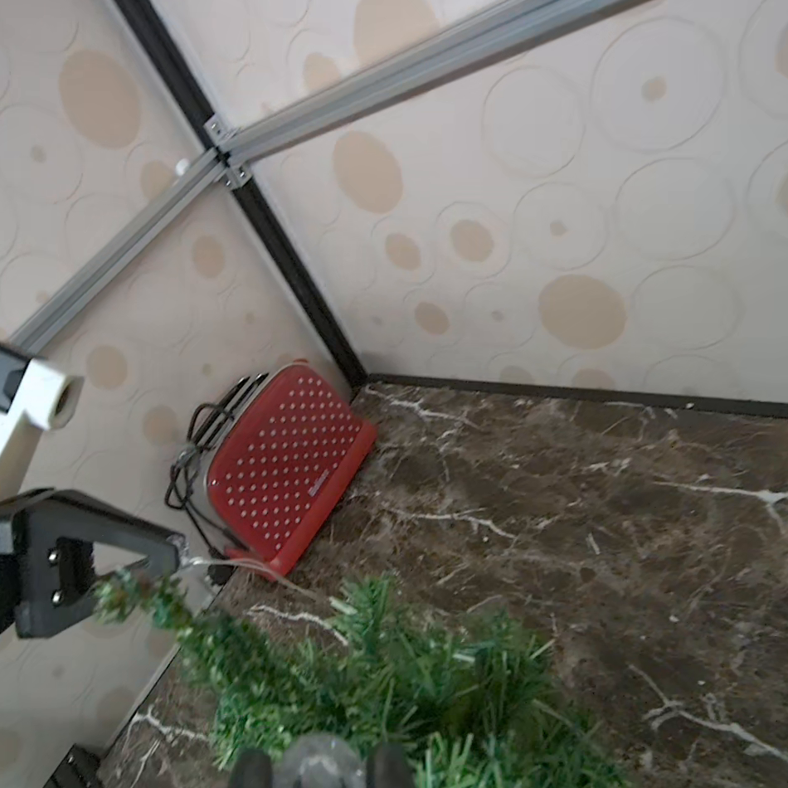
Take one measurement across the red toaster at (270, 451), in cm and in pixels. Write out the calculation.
True span ≈ 29.8 cm
Edges: (207, 544), (321, 376)
Span in the image = sqrt((321 - 207)^2 + (544 - 376)^2) = 203 px
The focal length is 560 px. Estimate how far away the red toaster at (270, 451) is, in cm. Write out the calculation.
Depth = focal length * true span / span in the image = 560 * 29.8 / 203 = 82.2 cm
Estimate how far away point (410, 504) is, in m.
0.76
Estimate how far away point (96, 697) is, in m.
0.82
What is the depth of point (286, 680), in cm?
20.9
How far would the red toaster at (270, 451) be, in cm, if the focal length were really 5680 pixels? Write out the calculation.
Depth = focal length * true span / span in the image = 5680 * 29.8 / 203 = 833.8 cm
